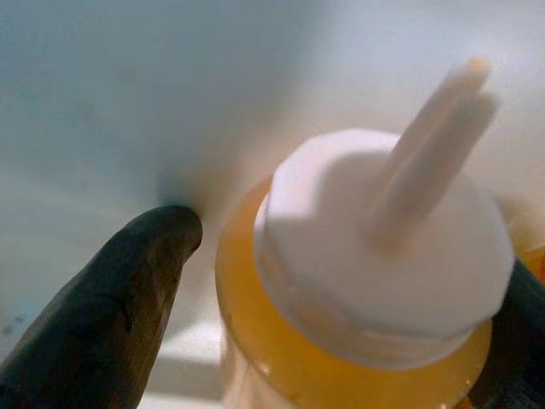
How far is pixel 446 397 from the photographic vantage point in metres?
0.062

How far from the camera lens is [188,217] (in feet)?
0.265

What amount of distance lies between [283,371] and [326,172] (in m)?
0.036

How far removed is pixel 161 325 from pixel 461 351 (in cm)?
6.1

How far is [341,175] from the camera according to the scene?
2.41 inches

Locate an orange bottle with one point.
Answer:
(357,281)

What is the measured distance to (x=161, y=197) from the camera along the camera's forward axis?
0.313 ft

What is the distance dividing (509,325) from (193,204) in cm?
7.9

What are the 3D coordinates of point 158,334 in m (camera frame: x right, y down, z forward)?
(-0.024, 0.029, 0.073)

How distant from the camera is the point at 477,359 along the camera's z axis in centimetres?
6.5

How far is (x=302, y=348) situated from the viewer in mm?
58

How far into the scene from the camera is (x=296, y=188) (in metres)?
0.060

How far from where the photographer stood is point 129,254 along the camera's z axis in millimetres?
67

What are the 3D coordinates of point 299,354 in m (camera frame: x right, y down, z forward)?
(0.005, 0.026, 0.058)

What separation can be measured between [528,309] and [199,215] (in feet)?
0.259
